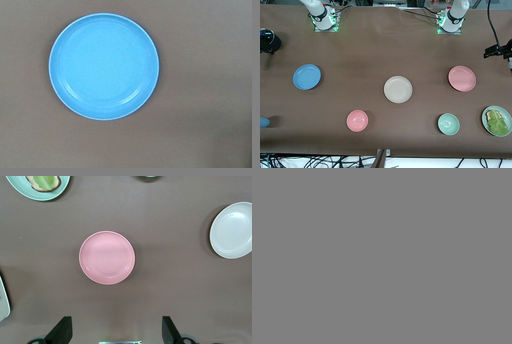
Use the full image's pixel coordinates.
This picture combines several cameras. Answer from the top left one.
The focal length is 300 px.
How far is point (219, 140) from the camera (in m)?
0.60
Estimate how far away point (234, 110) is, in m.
0.58
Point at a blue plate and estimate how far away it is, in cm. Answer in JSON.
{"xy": [104, 67], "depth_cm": 56.3}
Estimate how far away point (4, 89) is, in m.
0.58
